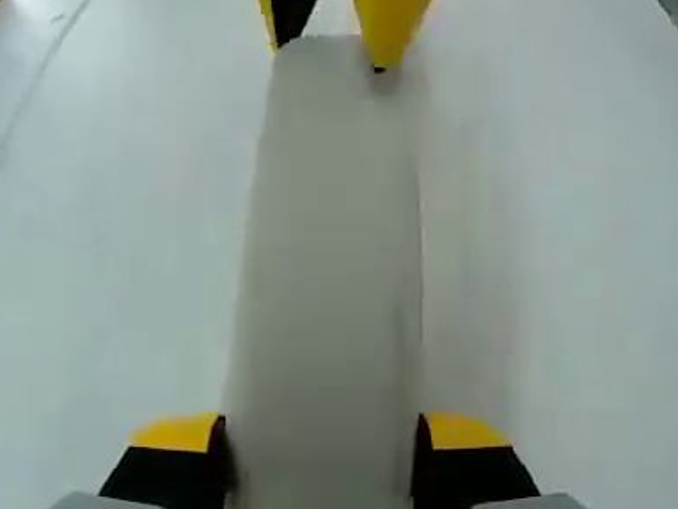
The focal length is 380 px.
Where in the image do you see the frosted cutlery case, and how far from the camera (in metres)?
(320, 348), 0.099 metres

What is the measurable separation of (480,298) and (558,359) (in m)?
0.041

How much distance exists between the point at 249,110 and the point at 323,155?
7.9 cm

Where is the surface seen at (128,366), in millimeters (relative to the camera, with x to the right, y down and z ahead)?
(-90, 49, 139)

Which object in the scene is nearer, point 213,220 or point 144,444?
point 144,444

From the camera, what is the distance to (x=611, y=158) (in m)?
0.149

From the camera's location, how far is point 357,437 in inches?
3.63

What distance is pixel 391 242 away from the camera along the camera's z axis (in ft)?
0.353

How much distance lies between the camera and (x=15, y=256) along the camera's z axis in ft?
0.537

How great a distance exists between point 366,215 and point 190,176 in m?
0.099

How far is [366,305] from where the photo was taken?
0.102 metres

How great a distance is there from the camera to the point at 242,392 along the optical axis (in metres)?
0.100

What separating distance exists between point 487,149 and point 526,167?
20 mm

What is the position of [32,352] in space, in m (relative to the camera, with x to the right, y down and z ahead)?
(-0.161, 0.053, 0.144)

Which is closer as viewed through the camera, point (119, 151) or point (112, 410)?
point (112, 410)

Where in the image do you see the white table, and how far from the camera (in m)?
(613, 277), 0.132 m

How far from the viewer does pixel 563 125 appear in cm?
15.6

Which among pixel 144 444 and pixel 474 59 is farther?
pixel 474 59

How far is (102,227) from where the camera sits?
0.161 m
